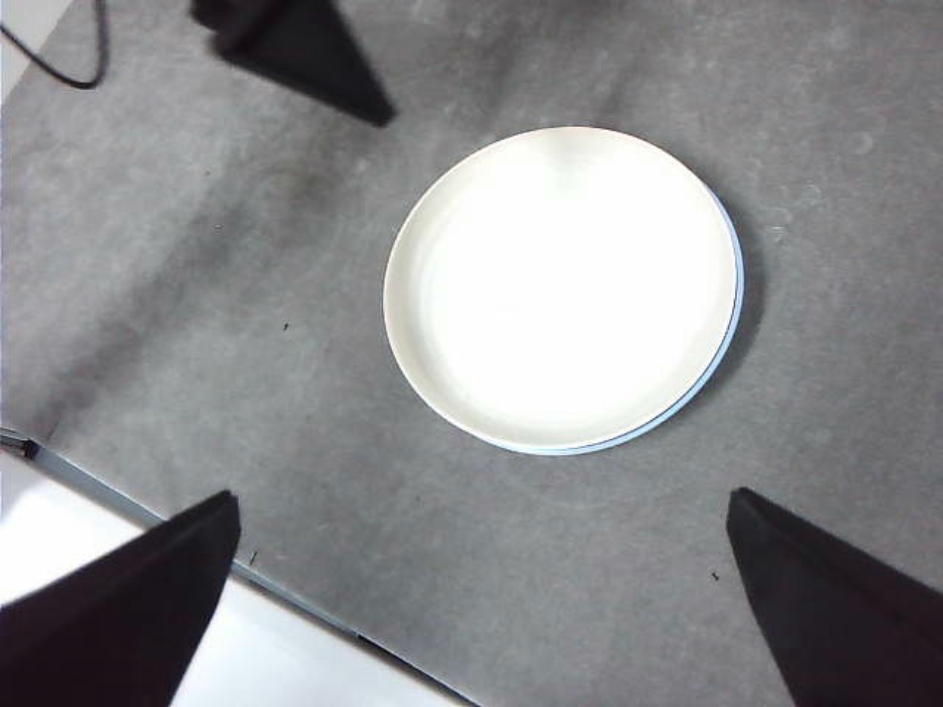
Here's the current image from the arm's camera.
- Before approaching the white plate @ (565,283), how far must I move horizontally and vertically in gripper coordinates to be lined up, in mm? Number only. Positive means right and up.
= [50, -36]
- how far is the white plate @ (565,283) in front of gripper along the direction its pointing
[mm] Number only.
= 291
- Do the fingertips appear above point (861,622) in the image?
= yes
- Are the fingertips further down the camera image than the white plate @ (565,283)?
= yes
